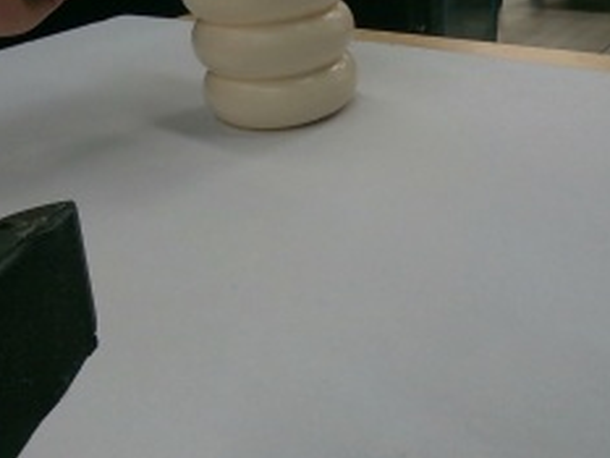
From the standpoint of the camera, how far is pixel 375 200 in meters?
0.275

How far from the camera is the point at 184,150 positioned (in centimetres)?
35.2

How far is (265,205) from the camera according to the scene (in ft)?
0.935

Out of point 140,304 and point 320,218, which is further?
point 320,218

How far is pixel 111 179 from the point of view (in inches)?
13.02

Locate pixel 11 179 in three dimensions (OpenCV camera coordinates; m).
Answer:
(-0.174, -0.030, 0.346)

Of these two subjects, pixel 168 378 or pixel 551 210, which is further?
pixel 551 210

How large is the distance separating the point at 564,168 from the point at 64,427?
24.5 centimetres

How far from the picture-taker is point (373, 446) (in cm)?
16.2

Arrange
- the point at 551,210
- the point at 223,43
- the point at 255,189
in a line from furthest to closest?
the point at 223,43
the point at 255,189
the point at 551,210

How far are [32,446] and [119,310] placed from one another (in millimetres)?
63

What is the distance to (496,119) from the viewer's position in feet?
1.108

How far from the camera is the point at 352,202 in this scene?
27.6cm

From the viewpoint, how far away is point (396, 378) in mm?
181

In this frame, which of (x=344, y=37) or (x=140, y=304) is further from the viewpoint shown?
(x=344, y=37)

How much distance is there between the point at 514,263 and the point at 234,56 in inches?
7.99

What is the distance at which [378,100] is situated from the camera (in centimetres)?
38.6

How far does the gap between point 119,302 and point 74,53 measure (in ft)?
1.434

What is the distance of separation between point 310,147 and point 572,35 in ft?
9.808

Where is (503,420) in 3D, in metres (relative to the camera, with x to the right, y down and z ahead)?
(0.058, 0.056, 0.162)

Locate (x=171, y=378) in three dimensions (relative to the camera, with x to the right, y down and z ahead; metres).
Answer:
(-0.045, 0.051, 0.195)

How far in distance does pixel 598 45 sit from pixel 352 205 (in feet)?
9.329

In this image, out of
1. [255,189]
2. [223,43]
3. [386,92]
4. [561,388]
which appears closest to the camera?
[561,388]
